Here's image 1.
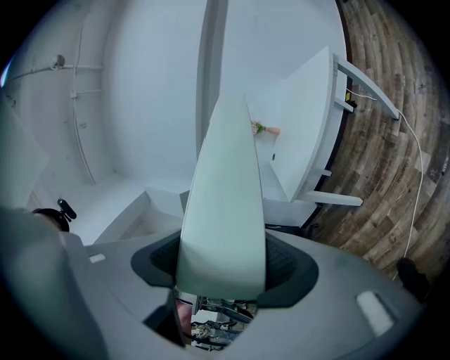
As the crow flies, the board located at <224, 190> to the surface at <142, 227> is 328.4 cm.
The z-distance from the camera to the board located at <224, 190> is 10.8 cm.
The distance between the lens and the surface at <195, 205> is 10.2 cm.
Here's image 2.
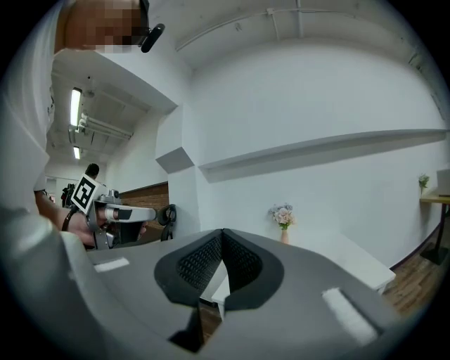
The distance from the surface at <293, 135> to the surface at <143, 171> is 202.5 cm.
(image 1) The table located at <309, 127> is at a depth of 40.6 cm.
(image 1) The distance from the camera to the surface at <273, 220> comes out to 123.5 cm.
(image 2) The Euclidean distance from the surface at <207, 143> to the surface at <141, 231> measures 87.4 cm.
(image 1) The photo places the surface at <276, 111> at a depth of 81.2 cm.
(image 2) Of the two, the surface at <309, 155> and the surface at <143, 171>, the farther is the surface at <143, 171>.
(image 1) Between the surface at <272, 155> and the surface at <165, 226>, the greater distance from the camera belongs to the surface at <165, 226>.
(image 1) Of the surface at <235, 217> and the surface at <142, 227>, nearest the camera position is the surface at <235, 217>.
